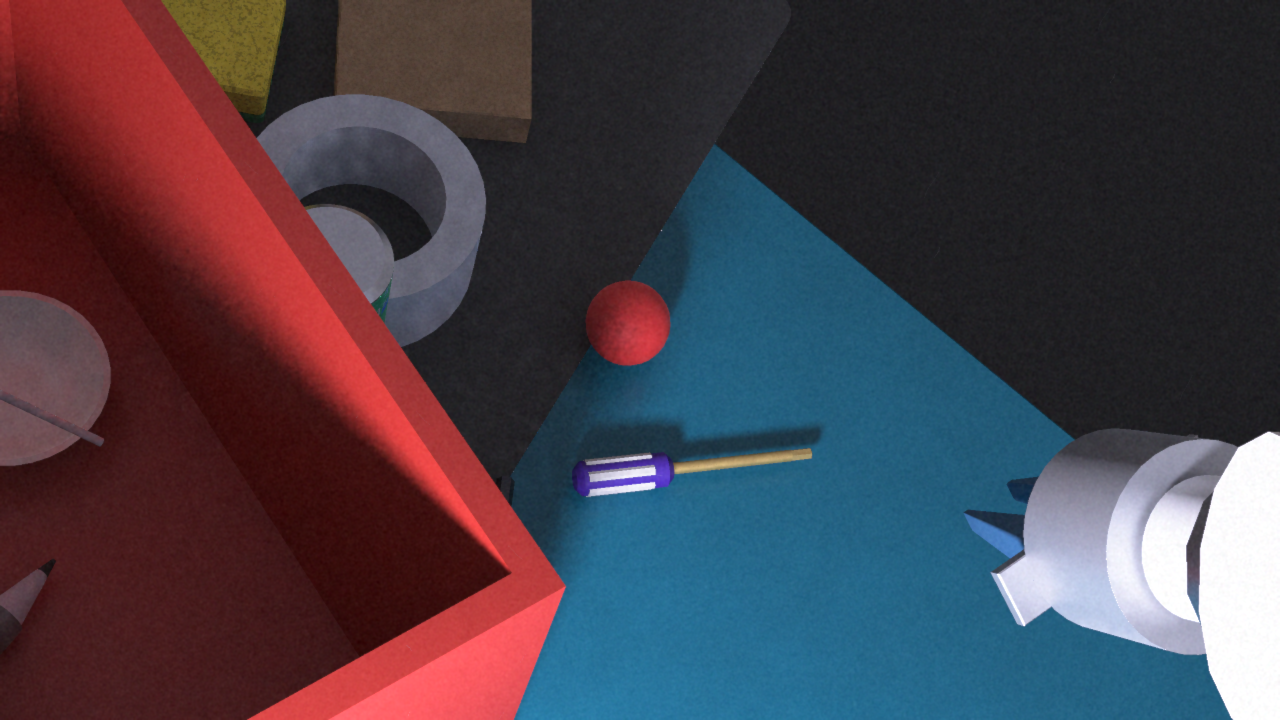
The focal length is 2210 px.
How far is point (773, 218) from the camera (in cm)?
111.0
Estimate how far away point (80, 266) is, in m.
1.018
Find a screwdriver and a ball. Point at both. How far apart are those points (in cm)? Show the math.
Screwdriver: pixel (659, 469), depth ≈ 100.9 cm
Ball: pixel (628, 323), depth ≈ 101.9 cm
Offset across the image ≈ 6.8 cm
Depth offset = 101.9 - 100.9 = 1.0 cm
Distance = √(offset across the image² + depth offset²) = √(6.8² + 1.0²) = 6.9 cm
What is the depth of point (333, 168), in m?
1.056
